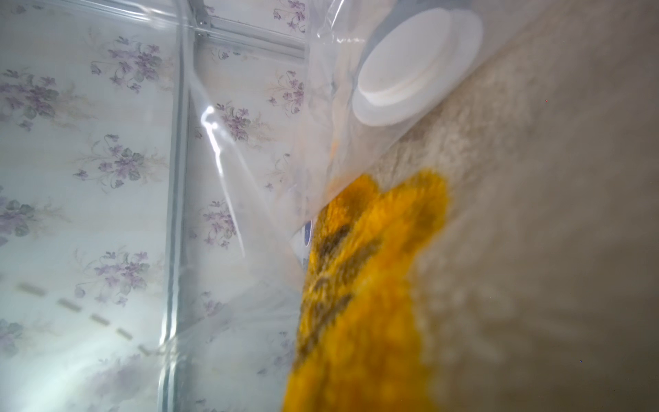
Tell me how far into the scene the surface at x=101, y=271 sits, measured from the camera.

49.6 centimeters

Please report the distance between the lens and the surface at x=203, y=336.

54.5 centimeters

camera to the surface at x=116, y=204 distance pls

50.9 centimeters

distance from camera to the surface at x=156, y=162?

53.5 centimeters

